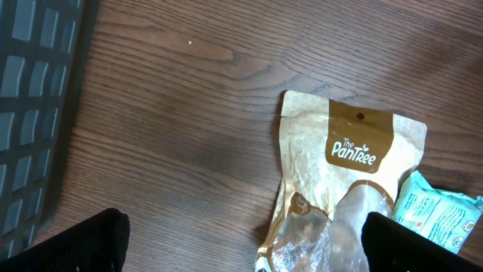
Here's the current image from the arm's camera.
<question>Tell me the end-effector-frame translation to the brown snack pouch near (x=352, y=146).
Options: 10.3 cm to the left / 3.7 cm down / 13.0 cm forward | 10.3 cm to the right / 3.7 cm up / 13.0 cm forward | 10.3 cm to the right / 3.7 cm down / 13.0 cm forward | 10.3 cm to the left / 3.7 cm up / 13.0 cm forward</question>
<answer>10.3 cm to the right / 3.7 cm down / 13.0 cm forward</answer>
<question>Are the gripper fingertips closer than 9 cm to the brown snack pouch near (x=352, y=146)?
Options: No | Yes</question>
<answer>No</answer>
